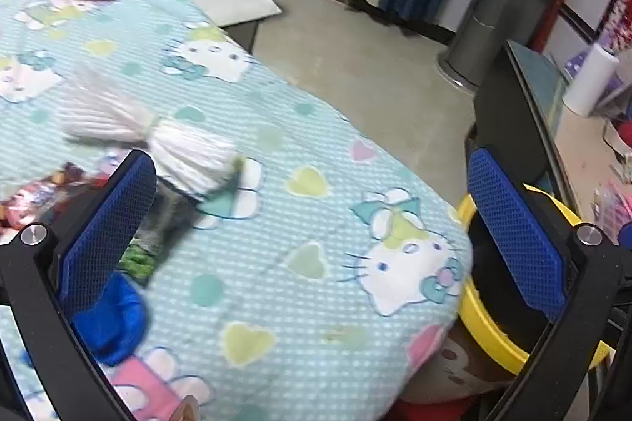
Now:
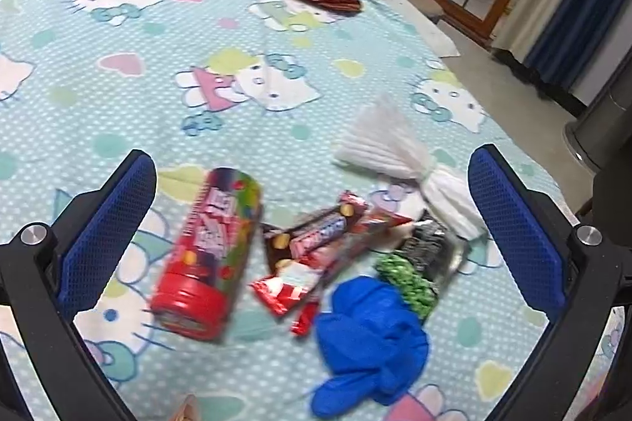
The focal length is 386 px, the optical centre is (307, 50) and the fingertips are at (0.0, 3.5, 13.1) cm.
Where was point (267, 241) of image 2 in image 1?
out of view
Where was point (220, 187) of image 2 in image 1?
out of view
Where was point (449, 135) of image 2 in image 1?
[200, 90]
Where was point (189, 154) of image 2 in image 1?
out of view
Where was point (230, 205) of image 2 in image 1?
out of view
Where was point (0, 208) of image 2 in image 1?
out of view
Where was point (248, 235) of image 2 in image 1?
out of view
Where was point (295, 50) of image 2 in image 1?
[48, 44]
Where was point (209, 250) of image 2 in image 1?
out of view
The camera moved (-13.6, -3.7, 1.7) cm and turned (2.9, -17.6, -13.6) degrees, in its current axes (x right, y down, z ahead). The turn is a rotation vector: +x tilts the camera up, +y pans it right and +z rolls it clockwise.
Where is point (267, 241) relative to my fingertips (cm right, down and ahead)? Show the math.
Same point in image 1: out of view, so can't triangulate
Depth by eye ≈ 19.6 cm
Right of the camera ≈ -2.2 cm
Down from the camera ≈ 10.6 cm
Offset = (right, down, depth) - fingertips = (-2.2, 10.6, 19.6) - (0.0, 3.5, 13.1) = (-2.2, 7.1, 6.5) cm
Is that point where the fingertips would close? no
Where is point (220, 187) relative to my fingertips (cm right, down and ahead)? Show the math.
Same point in image 1: out of view, so can't triangulate
Depth by eye ≈ 19.8 cm
Right of the camera ≈ -4.7 cm
Down from the camera ≈ 7.5 cm
Offset = (right, down, depth) - fingertips = (-4.7, 7.5, 19.8) - (0.0, 3.5, 13.1) = (-4.7, 4.0, 6.7) cm
Is that point where the fingertips would close? no
